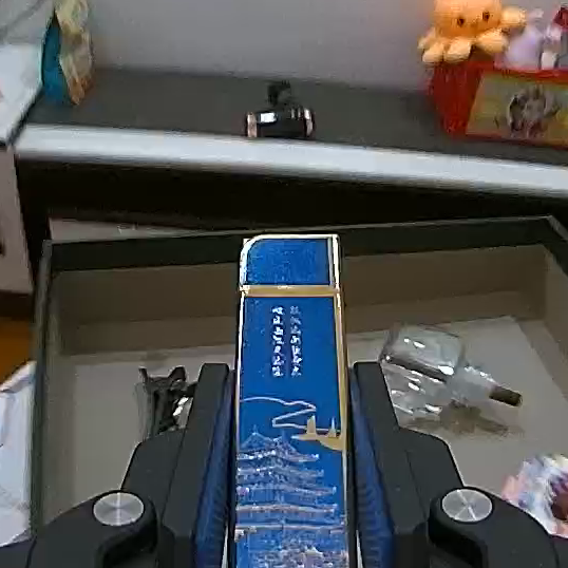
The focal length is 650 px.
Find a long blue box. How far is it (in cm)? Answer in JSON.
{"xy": [295, 470], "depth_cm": 9.2}
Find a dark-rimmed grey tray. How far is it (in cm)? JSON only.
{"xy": [41, 345], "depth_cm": 24.9}
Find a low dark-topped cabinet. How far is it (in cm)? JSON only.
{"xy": [329, 154], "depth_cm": 112.7}
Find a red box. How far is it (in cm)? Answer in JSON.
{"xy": [521, 103], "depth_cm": 119.8}
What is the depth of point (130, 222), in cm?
112.9
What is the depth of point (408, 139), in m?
1.20
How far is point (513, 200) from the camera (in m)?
1.14
